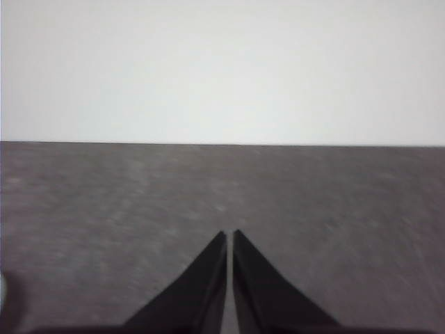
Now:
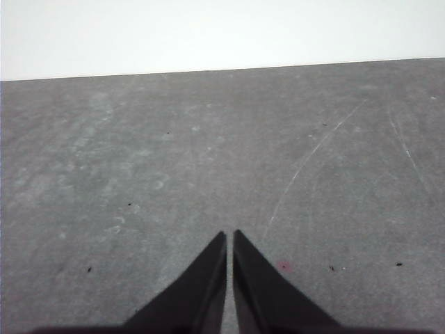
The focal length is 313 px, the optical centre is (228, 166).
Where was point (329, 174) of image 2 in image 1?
[344, 272]
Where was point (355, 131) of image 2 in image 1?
[372, 225]
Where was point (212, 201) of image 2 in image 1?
hidden
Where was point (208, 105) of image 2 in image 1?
[234, 182]
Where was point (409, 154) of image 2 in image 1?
[422, 257]
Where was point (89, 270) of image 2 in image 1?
out of view
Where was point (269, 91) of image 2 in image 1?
[291, 172]
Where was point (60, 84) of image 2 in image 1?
[102, 148]
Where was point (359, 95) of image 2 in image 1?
[378, 184]
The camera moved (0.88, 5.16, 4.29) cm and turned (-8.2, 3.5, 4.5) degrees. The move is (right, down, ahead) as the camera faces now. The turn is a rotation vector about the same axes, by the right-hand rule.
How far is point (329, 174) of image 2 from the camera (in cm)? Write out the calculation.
Match in image 1: (344, 272)
Lens distortion: small
Corrected for the turn = (344, 272) rotated by (8.2, -3.5, -4.5) degrees = (325, 214)
Shift in y = 214 − 174 = 40 px
Pixels from centre = 214 − 166 = 48 px
Depth = (focal length × move down − pixels from centre × move ahead) ÷ shift = (313 × 5.16 − 48 × 4.29) ÷ 40 = (1615.08 − 205.92) ÷ 40 = 1409.16 ÷ 40 = 35.2 cm
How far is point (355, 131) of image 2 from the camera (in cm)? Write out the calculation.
Match in image 1: (372, 225)
Lens distortion: small
Corrected for the turn = (372, 225) rotated by (8.2, -3.5, -4.5) degrees = (350, 168)
Shift in y = 168 − 131 = 37 px
Pixels from centre = 168 − 166 = 2 px
Depth = (focal length × move down − pixels from centre × move ahead) ÷ shift = (313 × 5.16 − 2 × 4.29) ÷ 37 = (1615.08 − 8.58) ÷ 37 = 1606.5 ÷ 37 = 43.4 cm
